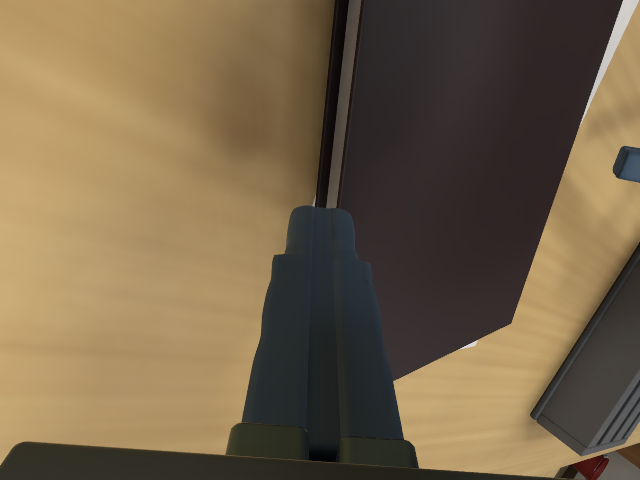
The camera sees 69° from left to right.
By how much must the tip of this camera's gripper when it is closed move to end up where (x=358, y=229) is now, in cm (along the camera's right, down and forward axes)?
(1.7, -0.1, 4.3)

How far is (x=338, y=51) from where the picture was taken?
7.22 inches

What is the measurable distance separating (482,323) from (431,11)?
21.9 centimetres

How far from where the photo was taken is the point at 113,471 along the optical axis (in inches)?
2.22

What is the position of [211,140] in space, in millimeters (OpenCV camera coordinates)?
(-40, -37, 171)

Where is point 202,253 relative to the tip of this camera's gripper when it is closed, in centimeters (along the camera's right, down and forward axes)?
(-4.8, 1.0, 2.2)

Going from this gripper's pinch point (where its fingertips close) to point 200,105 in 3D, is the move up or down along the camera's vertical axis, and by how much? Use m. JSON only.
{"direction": "up", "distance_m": 0.043}

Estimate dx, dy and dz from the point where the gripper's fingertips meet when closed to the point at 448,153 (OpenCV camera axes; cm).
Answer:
(6.2, -3.8, 5.7)

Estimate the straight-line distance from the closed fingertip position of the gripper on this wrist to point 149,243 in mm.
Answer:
64

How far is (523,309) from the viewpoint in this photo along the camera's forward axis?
405mm

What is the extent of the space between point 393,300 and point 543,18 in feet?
0.514

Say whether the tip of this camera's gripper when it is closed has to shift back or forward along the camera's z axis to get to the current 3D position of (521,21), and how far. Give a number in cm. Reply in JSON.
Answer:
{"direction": "forward", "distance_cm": 4.7}

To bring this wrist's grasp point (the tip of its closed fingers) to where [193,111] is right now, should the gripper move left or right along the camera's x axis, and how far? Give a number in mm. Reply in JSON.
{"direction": "left", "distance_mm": 44}

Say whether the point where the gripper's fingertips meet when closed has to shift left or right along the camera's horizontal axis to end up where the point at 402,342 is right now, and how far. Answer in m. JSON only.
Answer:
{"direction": "right", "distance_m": 0.049}

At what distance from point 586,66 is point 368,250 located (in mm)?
170

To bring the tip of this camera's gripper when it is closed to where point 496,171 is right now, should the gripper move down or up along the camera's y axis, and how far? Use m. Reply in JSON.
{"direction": "up", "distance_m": 0.033}

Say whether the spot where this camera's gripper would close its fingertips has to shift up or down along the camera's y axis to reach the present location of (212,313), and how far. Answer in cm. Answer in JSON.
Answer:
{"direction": "down", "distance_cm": 3.7}

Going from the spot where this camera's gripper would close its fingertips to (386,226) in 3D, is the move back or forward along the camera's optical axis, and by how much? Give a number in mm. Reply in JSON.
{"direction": "forward", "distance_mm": 53}

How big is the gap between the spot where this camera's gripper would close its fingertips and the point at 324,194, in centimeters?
4.6

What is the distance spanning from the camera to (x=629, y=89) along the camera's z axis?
34.6cm
